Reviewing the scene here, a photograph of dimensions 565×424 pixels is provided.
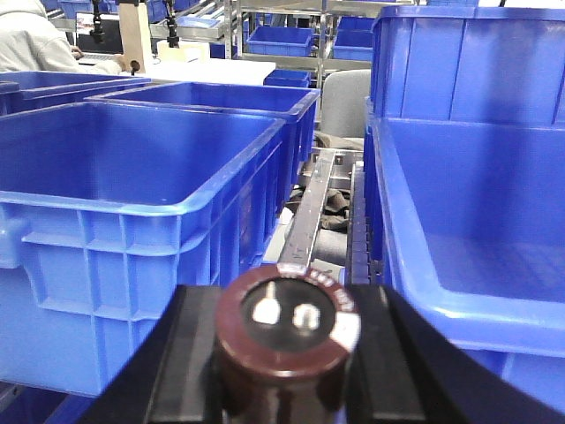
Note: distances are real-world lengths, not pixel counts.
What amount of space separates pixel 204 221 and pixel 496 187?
0.442m

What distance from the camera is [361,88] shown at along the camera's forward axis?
1606 mm

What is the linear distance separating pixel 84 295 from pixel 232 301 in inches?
9.43

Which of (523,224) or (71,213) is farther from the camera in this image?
(523,224)

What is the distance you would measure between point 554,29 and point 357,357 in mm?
582

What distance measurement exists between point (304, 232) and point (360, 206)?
9.07 inches

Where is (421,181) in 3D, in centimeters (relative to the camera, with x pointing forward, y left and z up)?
(60.1, -19.0, 2.2)

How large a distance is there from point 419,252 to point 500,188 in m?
0.439

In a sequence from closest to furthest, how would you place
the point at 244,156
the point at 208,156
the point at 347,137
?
the point at 244,156
the point at 208,156
the point at 347,137

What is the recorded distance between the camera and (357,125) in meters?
1.656

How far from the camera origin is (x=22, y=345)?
1.027 feet

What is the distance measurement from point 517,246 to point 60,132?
63.6cm

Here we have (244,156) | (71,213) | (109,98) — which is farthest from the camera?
(109,98)

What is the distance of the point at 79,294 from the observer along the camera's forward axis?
0.956ft

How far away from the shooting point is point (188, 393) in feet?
0.244

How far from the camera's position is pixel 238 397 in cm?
8.1

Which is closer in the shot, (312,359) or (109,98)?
(312,359)

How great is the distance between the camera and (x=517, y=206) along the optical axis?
0.588m

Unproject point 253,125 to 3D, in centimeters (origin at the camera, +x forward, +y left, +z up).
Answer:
(64.3, 4.2, 10.6)

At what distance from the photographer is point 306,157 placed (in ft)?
3.346

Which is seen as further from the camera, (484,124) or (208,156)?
(208,156)

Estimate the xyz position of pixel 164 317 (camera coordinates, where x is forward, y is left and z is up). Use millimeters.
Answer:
(94, 25, -26)

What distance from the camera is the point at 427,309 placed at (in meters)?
0.175
